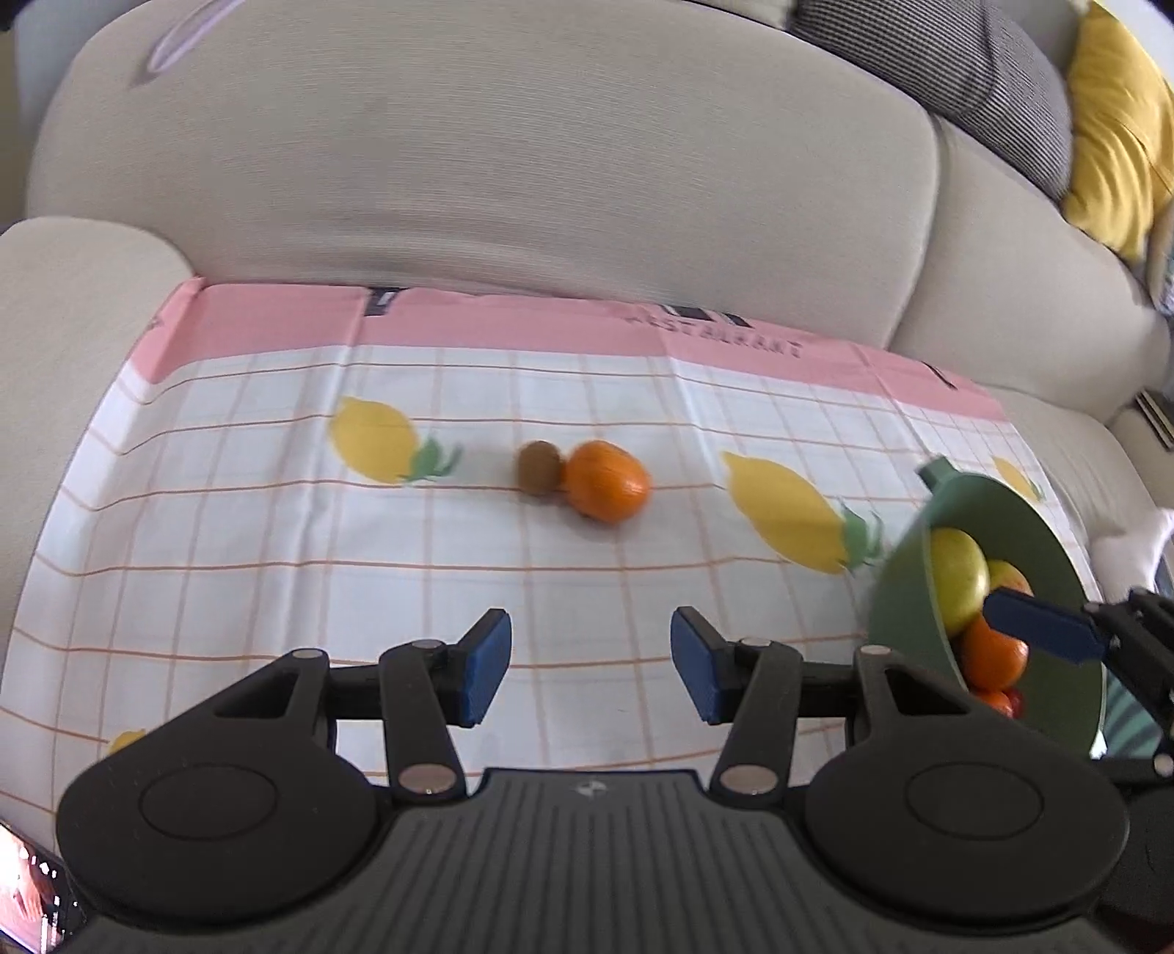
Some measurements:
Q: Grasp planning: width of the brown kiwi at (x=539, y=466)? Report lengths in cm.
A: My estimate is 2.6 cm.
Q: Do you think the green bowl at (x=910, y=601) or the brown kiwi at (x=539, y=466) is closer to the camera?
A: The green bowl is nearer.
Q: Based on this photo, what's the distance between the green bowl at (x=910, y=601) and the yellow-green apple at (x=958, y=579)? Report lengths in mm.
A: Estimated: 64 mm.
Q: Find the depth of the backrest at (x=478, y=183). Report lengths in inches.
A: Its depth is about 15.6 in.
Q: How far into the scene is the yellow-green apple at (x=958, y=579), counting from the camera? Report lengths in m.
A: About 0.264 m from the camera.
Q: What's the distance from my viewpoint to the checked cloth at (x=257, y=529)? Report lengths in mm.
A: Somewhere near 253 mm.
